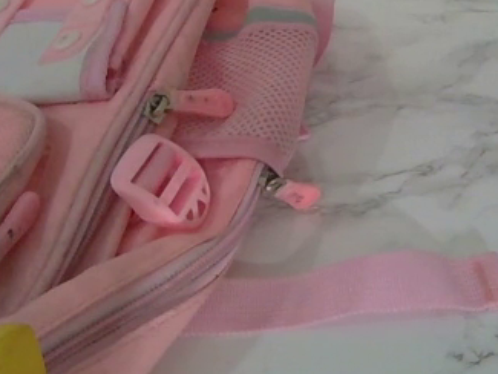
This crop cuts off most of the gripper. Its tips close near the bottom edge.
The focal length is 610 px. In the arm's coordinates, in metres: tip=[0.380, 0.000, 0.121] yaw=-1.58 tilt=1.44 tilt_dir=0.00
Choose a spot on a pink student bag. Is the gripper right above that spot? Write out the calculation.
Pink student bag: pixel (46, 108)
Where the gripper would land: below the picture
Offset right in the picture ~ -0.132 m
Offset up in the picture ~ 0.167 m
Picture right, in the arm's axes = (cos(yaw), sin(yaw)) = (cos(-1.58), sin(-1.58)) = (-0.009, -1.000)
Picture up, in the arm's axes = (-sin(yaw), cos(yaw)) = (1.000, -0.009)
Move = offset right * picture right + offset up * picture up = -0.132 * (-0.009, -1.000) + 0.167 * (1.000, -0.009) = (0.168, 0.130) m
Target = tip + move = (0.380, 0.000) + (0.168, 0.130) = (0.548, 0.130) m
Length of the move = sqrt(0.168**2 + 0.130**2) = 0.212 m
Lined up (within 0.02 m)? 0.212 >= 0.02, so no
